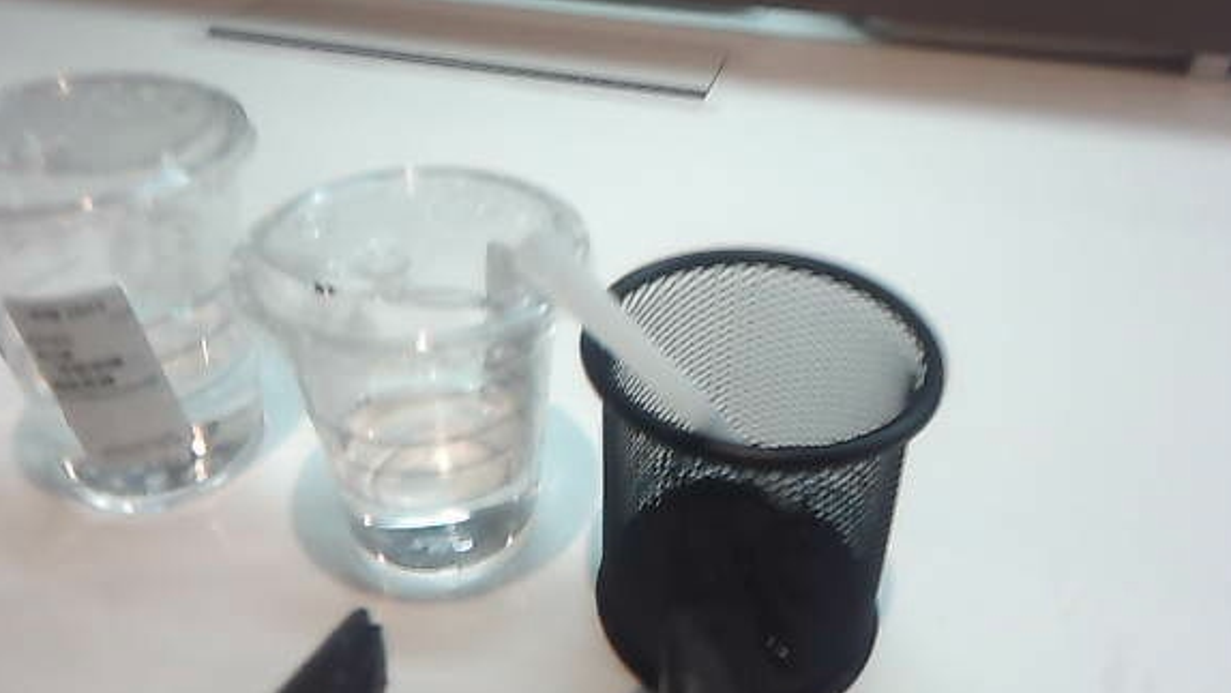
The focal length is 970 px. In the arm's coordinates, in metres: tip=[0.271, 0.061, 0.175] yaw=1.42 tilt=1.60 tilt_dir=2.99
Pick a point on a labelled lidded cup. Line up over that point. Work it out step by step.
Labelled lidded cup: at (95, 297)
Going straight down, the gripper lands: below the image
Gap right in the image ≈ -0.136 m
Gap up in the image ≈ 0.162 m
Image right, in the arm's axes = (cos(yaw), sin(yaw)) = (cos(1.42), sin(1.42)) = (0.150, 0.989)
Image up, in the arm's axes = (-sin(yaw), cos(yaw)) = (-0.989, 0.150)
Move = gap right · image right + gap up · image up = -0.136 · (0.150, 0.989) + 0.162 · (-0.989, 0.150) = (-0.181, -0.110) m
Target = tip + move = (0.271, 0.061) + (-0.181, -0.110) = (0.090, -0.049) m
Distance to move = √((-0.181)² + (-0.110)²) = 0.212 m
Already lined up (within 0.02 m)? 0.212 ≥ 0.02, so no
